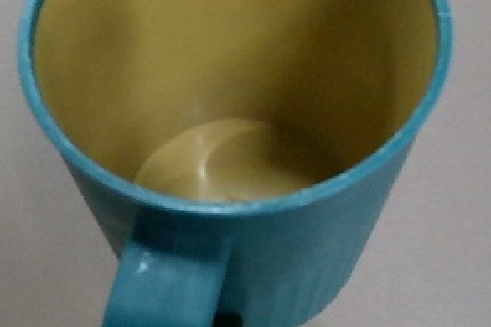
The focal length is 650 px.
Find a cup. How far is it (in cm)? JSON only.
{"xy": [235, 46], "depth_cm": 17.6}
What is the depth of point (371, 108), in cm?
16.1
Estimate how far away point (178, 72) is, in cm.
18.0
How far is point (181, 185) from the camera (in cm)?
19.4
